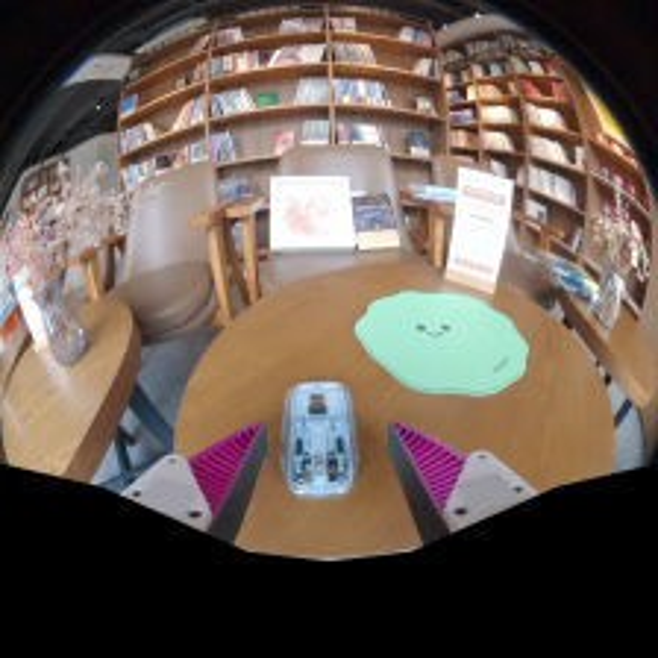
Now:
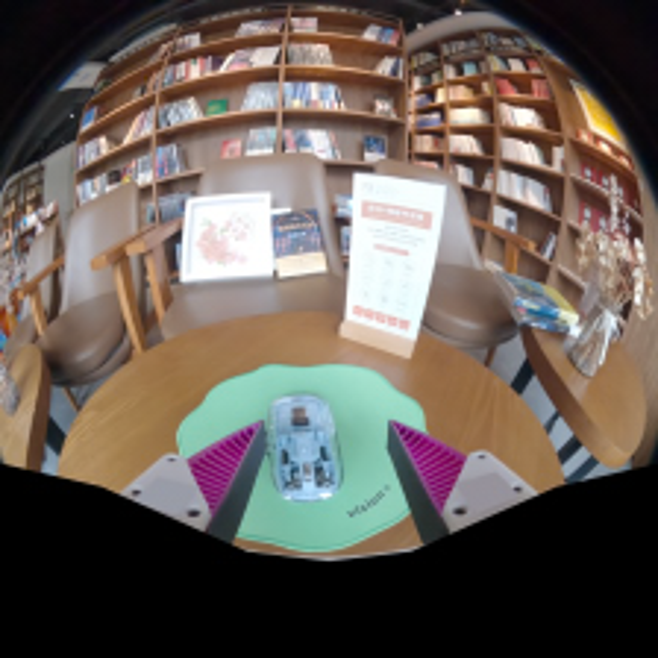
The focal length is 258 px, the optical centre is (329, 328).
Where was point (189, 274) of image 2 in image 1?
[277, 243]
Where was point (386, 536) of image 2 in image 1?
[514, 383]
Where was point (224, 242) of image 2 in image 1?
[309, 217]
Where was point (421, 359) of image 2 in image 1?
[500, 296]
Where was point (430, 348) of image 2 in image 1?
[503, 290]
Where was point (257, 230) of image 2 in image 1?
[337, 208]
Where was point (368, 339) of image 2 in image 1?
[464, 281]
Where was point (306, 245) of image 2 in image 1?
[382, 223]
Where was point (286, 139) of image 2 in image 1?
[339, 132]
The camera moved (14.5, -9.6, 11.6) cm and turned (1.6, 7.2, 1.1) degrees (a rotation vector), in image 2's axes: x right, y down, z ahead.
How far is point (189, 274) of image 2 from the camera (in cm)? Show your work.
Match in image 1: (277, 243)
Lens distortion: too large to triangulate
Depth ≈ 69.7 cm
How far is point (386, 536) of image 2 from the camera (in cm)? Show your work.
Match in image 1: (514, 383)
Lens distortion: too large to triangulate
Depth ≈ 14.8 cm
